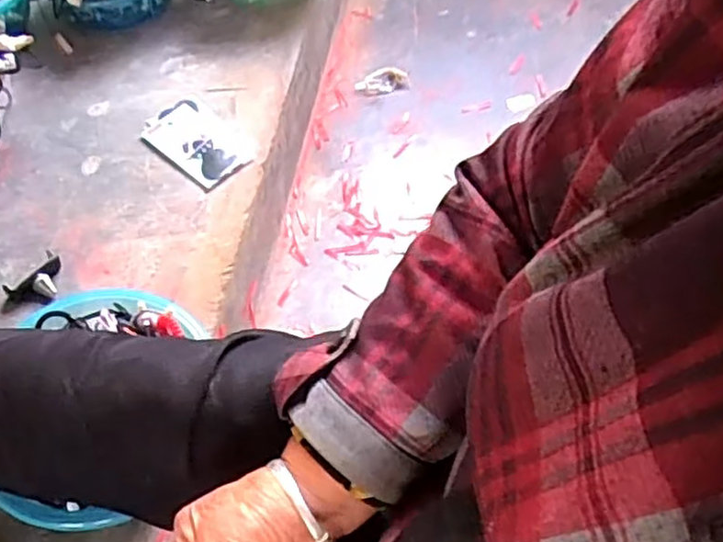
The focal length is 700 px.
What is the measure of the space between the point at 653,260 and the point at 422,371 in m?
0.18

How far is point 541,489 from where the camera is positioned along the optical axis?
230 mm

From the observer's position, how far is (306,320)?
94.4 centimetres

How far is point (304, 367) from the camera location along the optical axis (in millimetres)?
403

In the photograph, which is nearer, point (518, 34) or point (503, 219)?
point (503, 219)

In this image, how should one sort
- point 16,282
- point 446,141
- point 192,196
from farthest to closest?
point 446,141 > point 192,196 > point 16,282

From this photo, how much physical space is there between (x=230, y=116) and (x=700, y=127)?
760 mm

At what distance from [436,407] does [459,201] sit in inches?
4.49

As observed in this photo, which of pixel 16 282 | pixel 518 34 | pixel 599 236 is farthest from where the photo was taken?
pixel 518 34

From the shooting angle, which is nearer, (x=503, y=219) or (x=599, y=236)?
(x=599, y=236)

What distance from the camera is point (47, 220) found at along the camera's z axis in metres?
0.78

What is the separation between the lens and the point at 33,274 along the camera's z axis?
28.18 inches

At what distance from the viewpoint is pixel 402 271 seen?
16.18 inches

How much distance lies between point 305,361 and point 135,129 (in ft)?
1.98

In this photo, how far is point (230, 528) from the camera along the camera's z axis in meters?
0.36

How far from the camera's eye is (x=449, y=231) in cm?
40.1

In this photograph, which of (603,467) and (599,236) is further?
(599,236)

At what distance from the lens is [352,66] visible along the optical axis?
1267mm

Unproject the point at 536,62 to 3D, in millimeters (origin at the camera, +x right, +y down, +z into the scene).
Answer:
(294, -361, 1312)

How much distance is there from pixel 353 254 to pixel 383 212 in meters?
0.10

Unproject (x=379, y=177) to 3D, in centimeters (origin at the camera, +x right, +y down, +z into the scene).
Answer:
(2.1, -14.3, 111.4)

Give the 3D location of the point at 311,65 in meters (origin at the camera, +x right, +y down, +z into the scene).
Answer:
(-0.083, -0.313, 1.087)

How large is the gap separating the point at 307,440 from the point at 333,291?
0.60 metres
